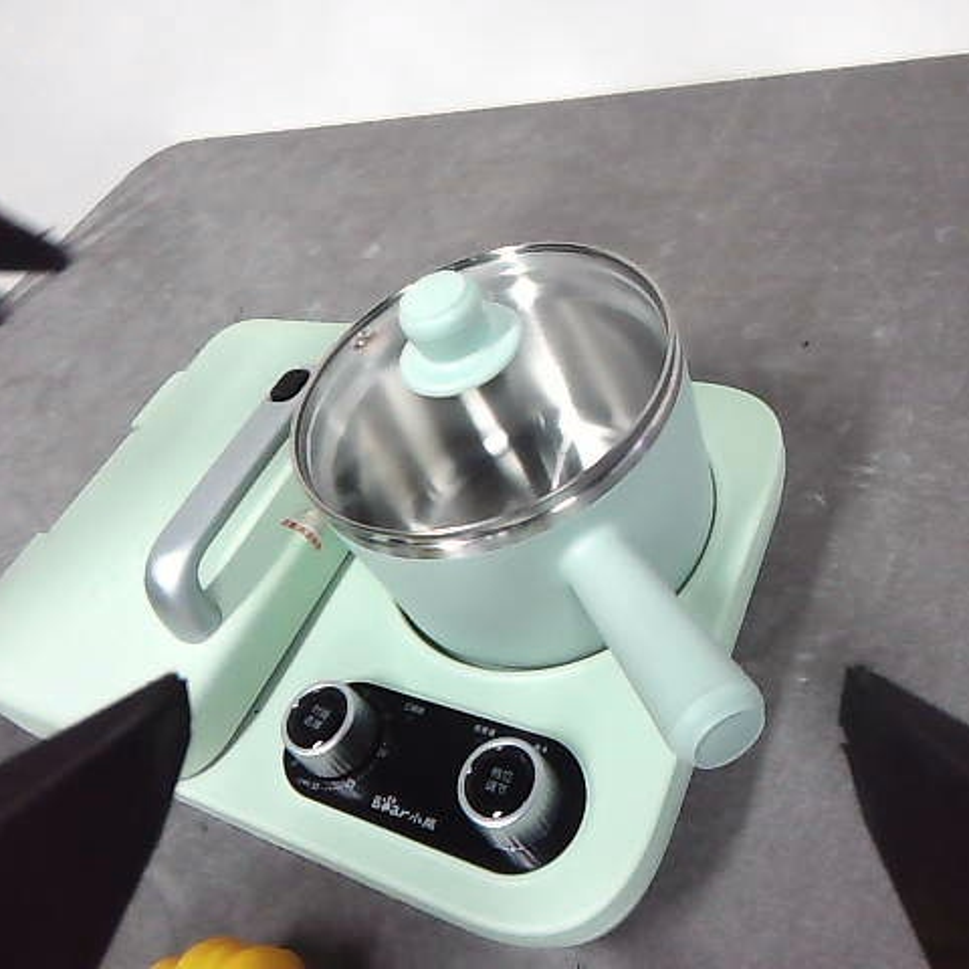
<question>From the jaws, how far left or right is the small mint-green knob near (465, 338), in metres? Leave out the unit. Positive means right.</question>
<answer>-0.018</answer>
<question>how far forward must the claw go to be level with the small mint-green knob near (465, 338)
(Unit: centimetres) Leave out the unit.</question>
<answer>21.3</answer>
